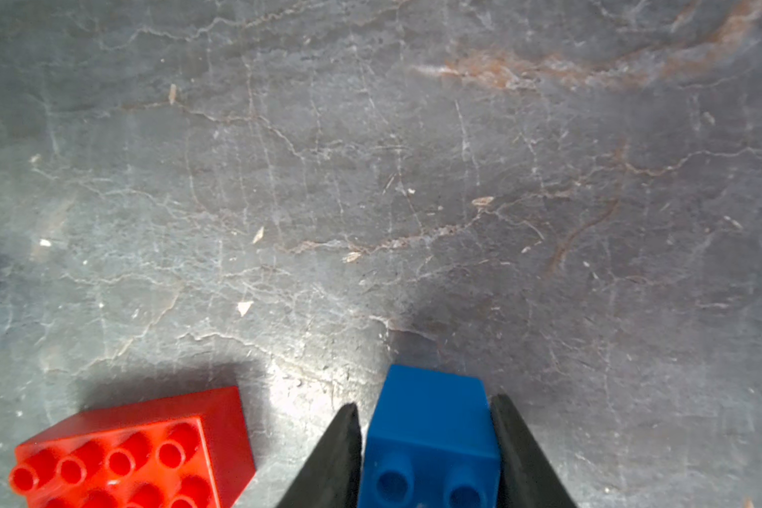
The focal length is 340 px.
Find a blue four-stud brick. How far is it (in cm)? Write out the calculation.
Location: (431, 459)
Edges: (365, 455), (499, 473)
Size in the image = sqrt((499 - 365)^2 + (473 - 455)^2) = 135 px
Real size ≈ 3.1 cm
Depth = focal length * real size / size in the image = 340 * 3.1 / 135 = 7.8 cm
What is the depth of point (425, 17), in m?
0.110
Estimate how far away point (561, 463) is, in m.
0.116
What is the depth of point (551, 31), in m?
0.108
